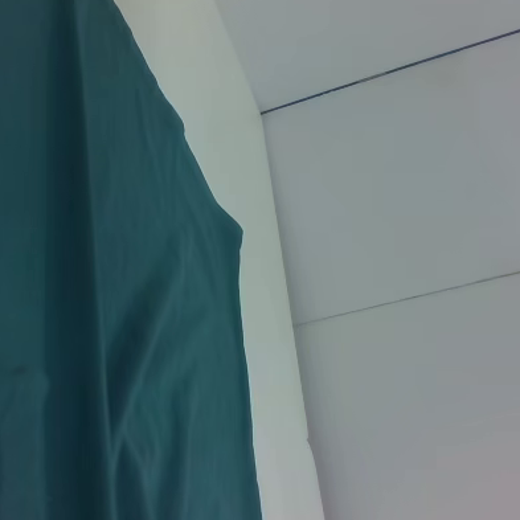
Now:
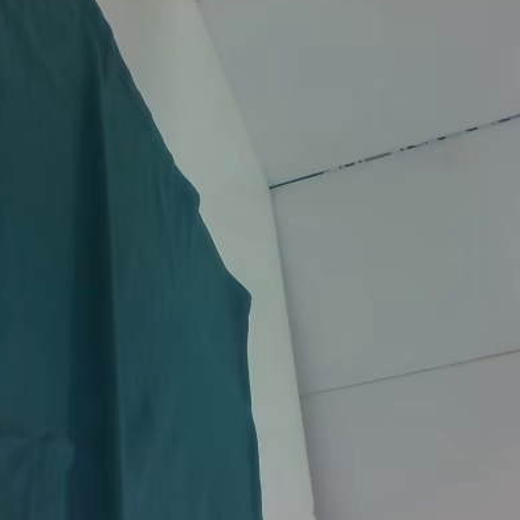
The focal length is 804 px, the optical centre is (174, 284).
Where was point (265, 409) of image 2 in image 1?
[257, 340]
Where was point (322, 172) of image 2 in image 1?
[315, 98]
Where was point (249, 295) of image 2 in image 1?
[240, 229]
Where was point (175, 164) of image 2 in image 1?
[158, 86]
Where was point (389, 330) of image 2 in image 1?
[383, 258]
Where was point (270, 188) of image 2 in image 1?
[261, 114]
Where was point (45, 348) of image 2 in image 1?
[17, 280]
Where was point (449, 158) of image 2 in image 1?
[445, 80]
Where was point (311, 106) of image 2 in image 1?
[303, 28]
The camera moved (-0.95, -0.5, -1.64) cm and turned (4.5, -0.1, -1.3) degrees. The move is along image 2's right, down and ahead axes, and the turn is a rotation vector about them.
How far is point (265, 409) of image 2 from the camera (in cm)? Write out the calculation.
Match in image 1: (257, 340)
Lens distortion: small
Without the rotation = (257, 340) rotated by (-4.5, 0.1, 1.3) degrees = (257, 406)
Shift in x = 257 − 265 = -8 px, too small to triangulate
Depth ≈ 85.9 cm
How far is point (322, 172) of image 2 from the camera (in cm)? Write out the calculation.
Match in image 1: (315, 98)
Lens distortion: small
Without the rotation = (315, 98) rotated by (-4.5, 0.1, 1.3) degrees = (318, 167)
Shift in y = 167 − 172 = -5 px, too small to triangulate
Depth ≈ 134.0 cm
